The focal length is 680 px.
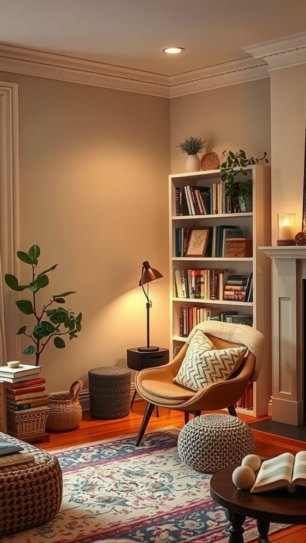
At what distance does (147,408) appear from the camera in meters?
4.35

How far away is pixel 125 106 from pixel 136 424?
259 centimetres

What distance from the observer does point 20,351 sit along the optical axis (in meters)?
5.02

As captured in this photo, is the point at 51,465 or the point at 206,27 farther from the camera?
the point at 206,27

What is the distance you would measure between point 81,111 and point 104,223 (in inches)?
35.6

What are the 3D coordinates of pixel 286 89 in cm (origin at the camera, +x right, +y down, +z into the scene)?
(94, -129, 485)

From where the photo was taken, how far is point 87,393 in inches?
214

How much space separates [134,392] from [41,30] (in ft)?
9.18

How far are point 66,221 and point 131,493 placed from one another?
2399 mm

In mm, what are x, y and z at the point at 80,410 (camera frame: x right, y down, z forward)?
(-524, 1012, 4965)

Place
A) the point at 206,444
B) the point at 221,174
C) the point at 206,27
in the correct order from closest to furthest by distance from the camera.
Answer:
the point at 206,444 → the point at 206,27 → the point at 221,174

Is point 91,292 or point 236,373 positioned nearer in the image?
point 236,373

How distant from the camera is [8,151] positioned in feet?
16.2

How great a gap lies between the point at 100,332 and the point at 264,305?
136 cm

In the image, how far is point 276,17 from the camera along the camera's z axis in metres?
4.29

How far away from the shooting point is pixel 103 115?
5548mm

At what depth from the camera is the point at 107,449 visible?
4.36 metres

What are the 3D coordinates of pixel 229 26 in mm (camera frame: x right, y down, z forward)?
(500, -1601, 4478)

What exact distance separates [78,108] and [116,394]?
224cm

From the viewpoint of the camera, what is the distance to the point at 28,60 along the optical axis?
16.5ft

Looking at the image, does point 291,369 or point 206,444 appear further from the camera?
point 291,369

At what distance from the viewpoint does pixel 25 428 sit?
4504 millimetres

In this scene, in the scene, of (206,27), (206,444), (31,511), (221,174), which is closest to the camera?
(31,511)
